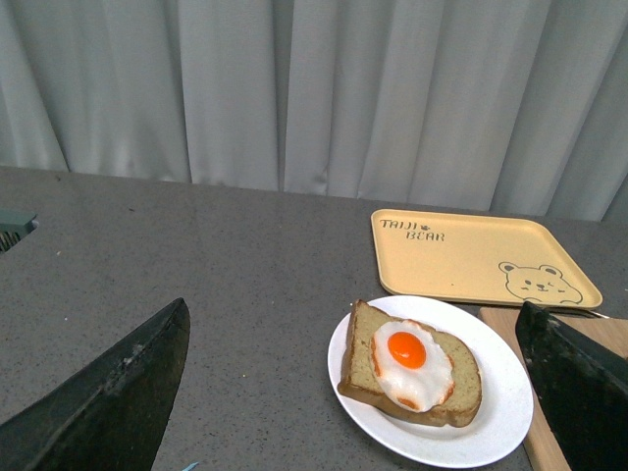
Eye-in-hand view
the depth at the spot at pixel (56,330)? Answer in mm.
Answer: 443
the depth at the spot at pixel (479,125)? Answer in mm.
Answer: 660
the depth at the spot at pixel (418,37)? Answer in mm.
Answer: 583
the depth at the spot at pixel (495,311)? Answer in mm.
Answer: 502
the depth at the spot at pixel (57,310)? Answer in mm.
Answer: 469
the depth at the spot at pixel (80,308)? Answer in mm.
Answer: 474
